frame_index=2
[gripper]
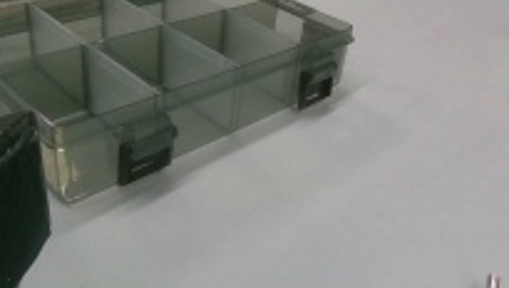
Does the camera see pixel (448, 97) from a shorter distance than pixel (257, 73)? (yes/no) No.
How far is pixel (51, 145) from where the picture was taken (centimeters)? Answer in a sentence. Pixel (51, 145) sits 21.0 cm from the camera.
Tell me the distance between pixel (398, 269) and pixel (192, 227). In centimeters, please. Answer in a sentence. A string stretched from pixel (398, 269) to pixel (192, 227) would measure 8.7 cm.
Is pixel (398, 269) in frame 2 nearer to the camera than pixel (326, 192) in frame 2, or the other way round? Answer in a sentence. When pixel (326, 192) in frame 2 and pixel (398, 269) in frame 2 are compared by distance to the camera, the closer is pixel (398, 269) in frame 2.
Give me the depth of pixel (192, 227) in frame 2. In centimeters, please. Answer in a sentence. Seen from the camera, pixel (192, 227) in frame 2 lies at a depth of 23.2 cm.
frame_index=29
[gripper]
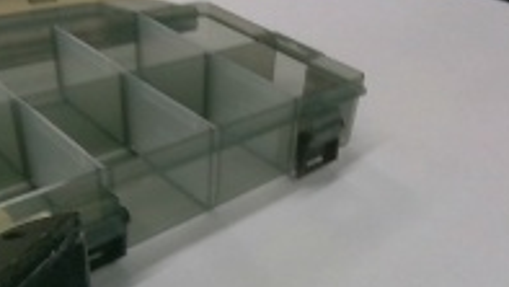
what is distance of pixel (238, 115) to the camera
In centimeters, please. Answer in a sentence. From the lens, pixel (238, 115) is about 28.8 cm away.
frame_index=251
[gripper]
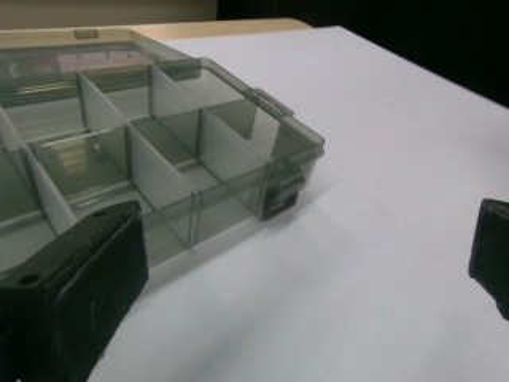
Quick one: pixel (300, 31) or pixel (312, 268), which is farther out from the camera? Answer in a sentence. Comparing pixel (300, 31) and pixel (312, 268), the more distant object is pixel (300, 31).
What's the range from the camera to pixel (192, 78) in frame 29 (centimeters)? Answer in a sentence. The camera depth at pixel (192, 78) in frame 29 is 29.0 cm.
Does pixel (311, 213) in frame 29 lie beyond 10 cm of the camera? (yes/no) Yes.
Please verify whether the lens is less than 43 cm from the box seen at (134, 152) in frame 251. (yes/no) Yes.
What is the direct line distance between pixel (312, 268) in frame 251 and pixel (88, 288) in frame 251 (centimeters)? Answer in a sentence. Pixel (88, 288) in frame 251 lies at a distance from pixel (312, 268) in frame 251 of about 14.4 cm.
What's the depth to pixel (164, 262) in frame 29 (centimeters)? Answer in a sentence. The distance between the lens and pixel (164, 262) in frame 29 is 21.6 cm.
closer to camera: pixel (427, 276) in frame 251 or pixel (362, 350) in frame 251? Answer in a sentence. Out of pixel (427, 276) in frame 251 and pixel (362, 350) in frame 251, closest to the camera is pixel (362, 350) in frame 251.
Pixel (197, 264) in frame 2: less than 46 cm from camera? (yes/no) Yes.
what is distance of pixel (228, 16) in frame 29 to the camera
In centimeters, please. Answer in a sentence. Relative to the camera, pixel (228, 16) in frame 29 sits at a depth of 34.5 cm.
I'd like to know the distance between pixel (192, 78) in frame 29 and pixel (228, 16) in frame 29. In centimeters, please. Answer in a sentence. A straight line from pixel (192, 78) in frame 29 to pixel (228, 16) in frame 29 would be 7.2 cm long.
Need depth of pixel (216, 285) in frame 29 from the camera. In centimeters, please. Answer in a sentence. Looking through the camera, pixel (216, 285) in frame 29 is about 20.7 cm away.
